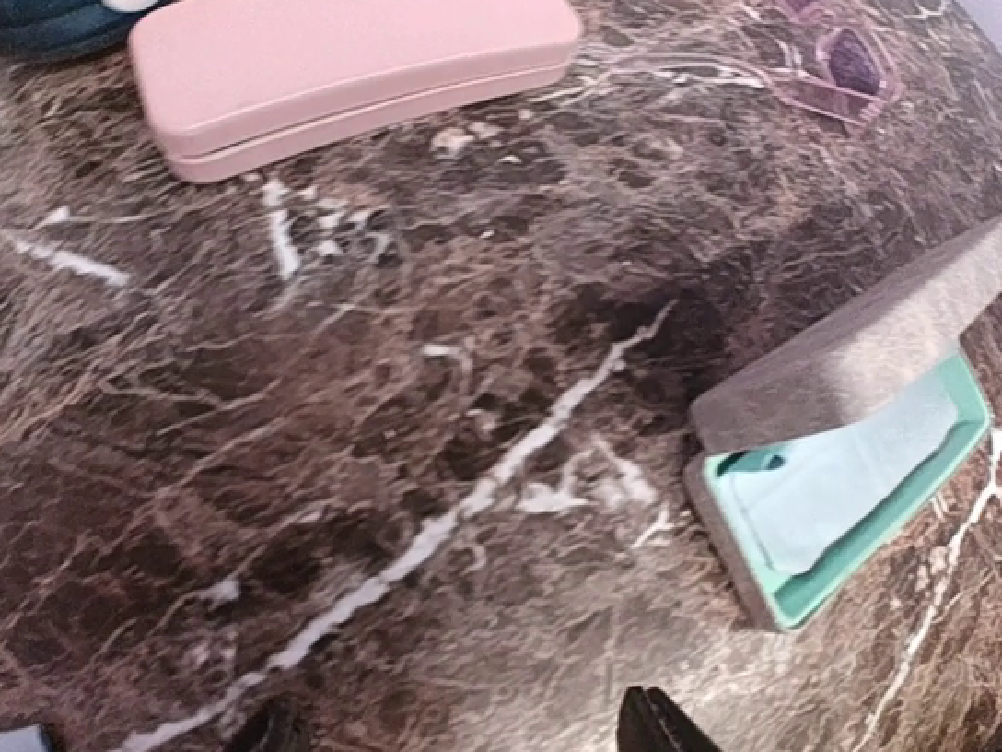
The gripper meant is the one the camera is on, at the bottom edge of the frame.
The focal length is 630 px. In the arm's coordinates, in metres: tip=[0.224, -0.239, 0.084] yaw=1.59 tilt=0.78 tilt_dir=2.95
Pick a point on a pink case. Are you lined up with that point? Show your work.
Pink case: at (260, 72)
Where the gripper would land if it went straight down: (412, 676)
Offset right in the picture ≈ -0.054 m
Offset up in the picture ≈ 0.177 m
Picture right, in the arm's axes = (cos(yaw), sin(yaw)) = (cos(1.59), sin(1.59)) = (-0.019, 1.000)
Picture up, in the arm's axes = (-sin(yaw), cos(yaw)) = (-1.000, -0.019)
Move = offset right * picture right + offset up * picture up = -0.054 * (-0.019, 1.000) + 0.177 * (-1.000, -0.019) = (-0.176, -0.057) m
Goal = tip + move = (0.224, -0.239) + (-0.176, -0.057) = (0.048, -0.296) m
Distance to move = sqrt((-0.176)^2 + (-0.057)^2) = 0.185 m
Lined up (within 0.02 m)? 0.185 >= 0.02, so no
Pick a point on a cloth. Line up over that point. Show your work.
Cloth: at (805, 498)
Where the gripper would land if it went straight down: (412, 676)
Offset right in the picture ≈ 0.136 m
Offset up in the picture ≈ 0.047 m
Picture right, in the arm's axes = (cos(yaw), sin(yaw)) = (cos(1.59), sin(1.59)) = (-0.019, 1.000)
Picture up, in the arm's axes = (-sin(yaw), cos(yaw)) = (-1.000, -0.019)
Move = offset right * picture right + offset up * picture up = 0.136 * (-0.019, 1.000) + 0.047 * (-1.000, -0.019) = (-0.050, 0.135) m
Goal = tip + move = (0.224, -0.239) + (-0.050, 0.135) = (0.174, -0.104) m
Distance to move = sqrt((-0.050)^2 + 0.135^2) = 0.144 m
Lined up to begin with (within 0.02 m)? 0.144 >= 0.02, so no
